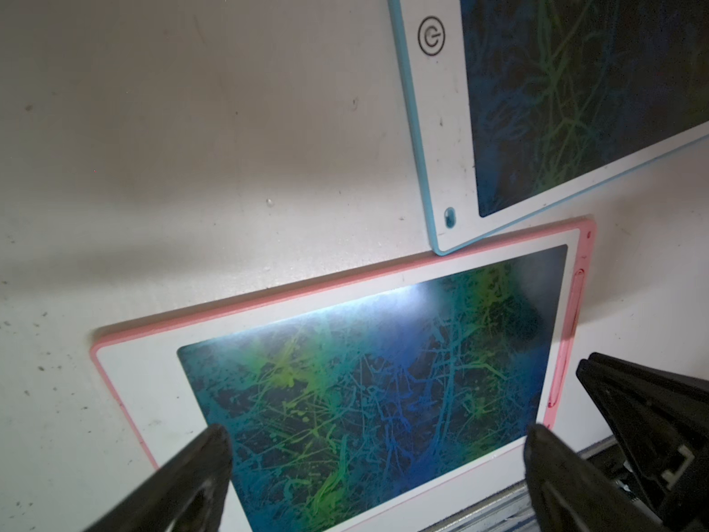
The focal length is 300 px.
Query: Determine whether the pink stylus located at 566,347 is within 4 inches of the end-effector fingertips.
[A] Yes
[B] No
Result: [B] No
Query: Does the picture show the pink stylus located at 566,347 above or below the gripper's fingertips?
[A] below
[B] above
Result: [B] above
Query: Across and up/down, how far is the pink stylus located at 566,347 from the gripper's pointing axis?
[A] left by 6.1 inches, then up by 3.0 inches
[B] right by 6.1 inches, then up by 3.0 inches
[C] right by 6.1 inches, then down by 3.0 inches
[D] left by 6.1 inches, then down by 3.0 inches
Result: [C] right by 6.1 inches, then down by 3.0 inches
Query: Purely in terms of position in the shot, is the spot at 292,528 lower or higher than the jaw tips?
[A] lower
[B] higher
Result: [A] lower
